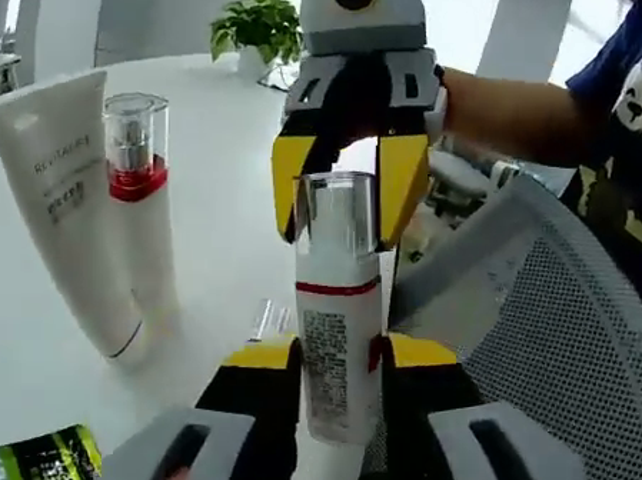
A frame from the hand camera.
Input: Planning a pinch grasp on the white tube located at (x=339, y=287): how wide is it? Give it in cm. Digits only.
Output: 2.9
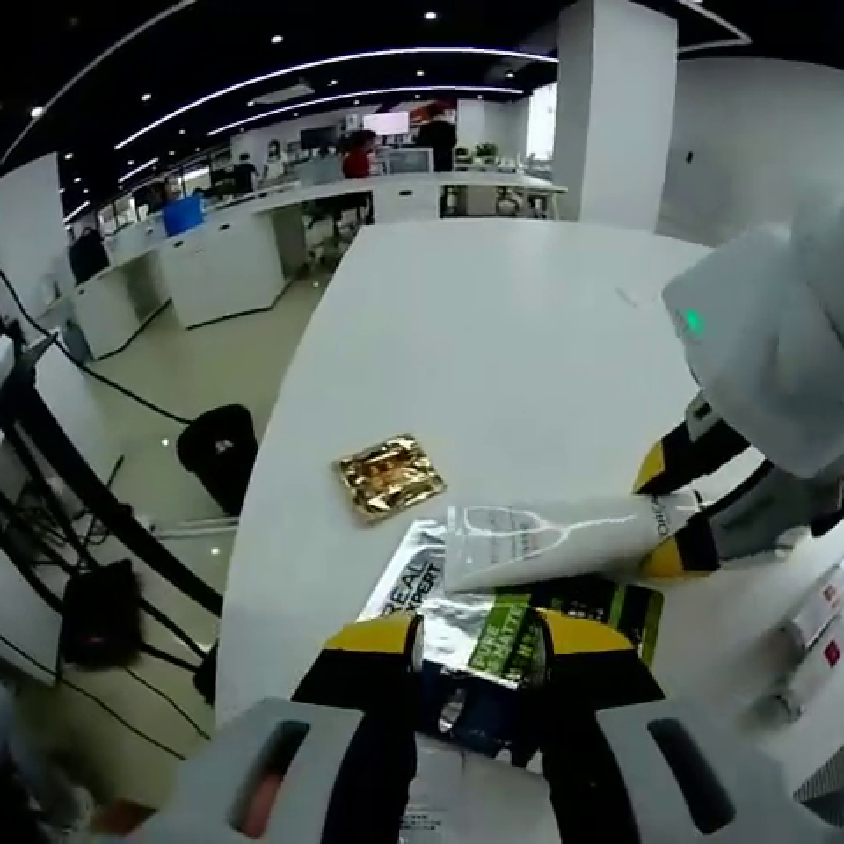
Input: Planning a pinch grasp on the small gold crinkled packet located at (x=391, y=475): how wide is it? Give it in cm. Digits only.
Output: 6.1
